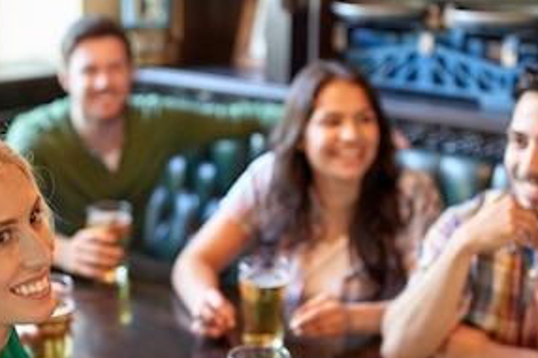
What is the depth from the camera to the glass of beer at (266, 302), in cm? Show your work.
Edges: (263, 259), (258, 345)
Physical size across the view ≈ 16.8 cm
Apparent size = √((263 − 258)² + (345 − 259)²) = 86 px
Focal length ≈ 1070 px
Depth = focal length × physical size ÷ apparent size = 1070 × 16.8 ÷ 86 = 209.0 cm
